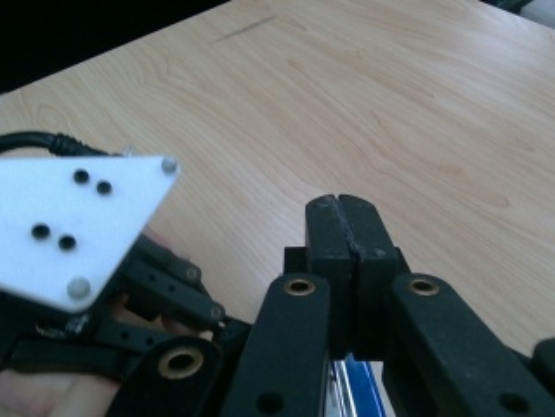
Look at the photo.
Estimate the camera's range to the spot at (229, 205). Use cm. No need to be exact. 29cm
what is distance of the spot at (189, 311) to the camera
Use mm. 178mm
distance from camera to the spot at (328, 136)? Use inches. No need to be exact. 13in
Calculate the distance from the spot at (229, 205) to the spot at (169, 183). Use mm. 153mm
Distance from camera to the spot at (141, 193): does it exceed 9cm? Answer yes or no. Yes
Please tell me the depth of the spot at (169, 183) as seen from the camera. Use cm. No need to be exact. 14cm
